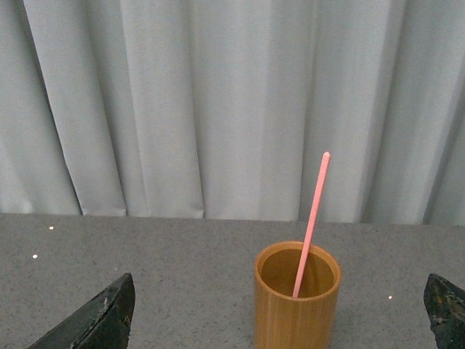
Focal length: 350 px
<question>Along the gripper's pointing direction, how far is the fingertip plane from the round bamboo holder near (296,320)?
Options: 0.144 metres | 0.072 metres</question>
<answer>0.144 metres</answer>
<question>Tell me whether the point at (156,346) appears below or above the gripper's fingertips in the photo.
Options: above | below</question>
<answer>below</answer>
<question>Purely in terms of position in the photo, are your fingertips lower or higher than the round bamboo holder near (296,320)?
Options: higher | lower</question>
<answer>higher</answer>
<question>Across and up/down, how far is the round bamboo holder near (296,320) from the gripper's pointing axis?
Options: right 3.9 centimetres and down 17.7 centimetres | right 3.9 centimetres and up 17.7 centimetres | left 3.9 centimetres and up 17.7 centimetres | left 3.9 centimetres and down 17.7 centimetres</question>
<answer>right 3.9 centimetres and down 17.7 centimetres</answer>
